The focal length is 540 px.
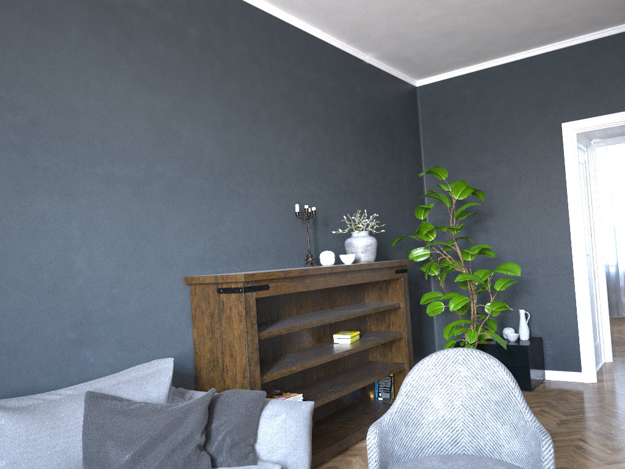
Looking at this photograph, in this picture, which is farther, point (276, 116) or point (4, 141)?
point (276, 116)

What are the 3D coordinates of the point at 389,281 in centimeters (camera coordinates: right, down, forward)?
(61, 31, 429)

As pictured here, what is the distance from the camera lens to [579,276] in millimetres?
4715

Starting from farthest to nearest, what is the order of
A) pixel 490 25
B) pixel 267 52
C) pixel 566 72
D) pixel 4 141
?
pixel 566 72
pixel 490 25
pixel 267 52
pixel 4 141

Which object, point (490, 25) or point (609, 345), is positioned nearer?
point (490, 25)

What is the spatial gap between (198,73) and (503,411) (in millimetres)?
2432

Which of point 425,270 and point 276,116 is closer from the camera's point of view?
point 276,116

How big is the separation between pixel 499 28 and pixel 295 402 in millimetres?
3565

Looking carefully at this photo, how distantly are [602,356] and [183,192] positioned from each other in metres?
4.55

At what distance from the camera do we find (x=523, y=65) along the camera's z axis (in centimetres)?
501

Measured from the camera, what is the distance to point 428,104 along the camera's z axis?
5572 mm

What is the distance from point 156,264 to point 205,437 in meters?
1.02

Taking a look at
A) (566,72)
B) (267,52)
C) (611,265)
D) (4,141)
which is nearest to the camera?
(4,141)

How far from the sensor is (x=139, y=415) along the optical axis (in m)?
2.04

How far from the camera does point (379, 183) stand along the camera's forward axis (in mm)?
4852

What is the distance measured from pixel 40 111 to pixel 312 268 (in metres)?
1.61

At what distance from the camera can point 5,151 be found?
2.28 metres

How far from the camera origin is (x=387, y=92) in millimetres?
5103

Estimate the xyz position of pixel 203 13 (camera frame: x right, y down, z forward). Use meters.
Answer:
(-0.66, -1.38, 3.26)

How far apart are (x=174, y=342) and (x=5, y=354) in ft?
2.84

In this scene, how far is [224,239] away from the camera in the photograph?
3.26 m

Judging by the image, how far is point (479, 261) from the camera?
208 inches

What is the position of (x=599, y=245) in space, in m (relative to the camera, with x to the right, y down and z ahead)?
(2.90, 0.02, 5.47)
